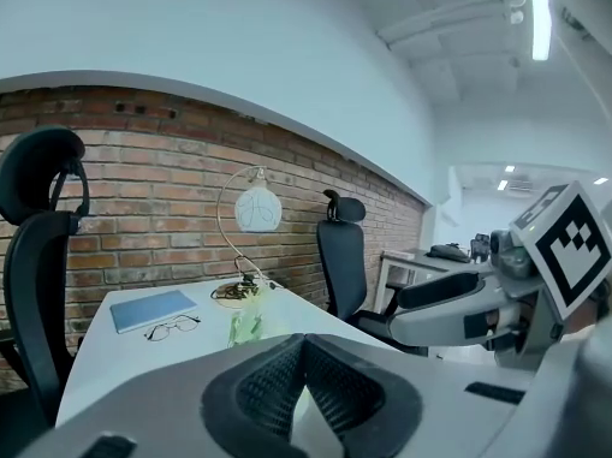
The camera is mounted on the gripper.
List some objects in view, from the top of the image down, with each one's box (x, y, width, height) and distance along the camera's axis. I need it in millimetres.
- white globe table lamp: [214, 166, 69, 135]; 436 mm
- black office chair: [316, 190, 111, 166]; 868 mm
- white desk: [374, 249, 106, 64]; 1355 mm
- eyeglasses: [144, 315, 57, 26]; 310 mm

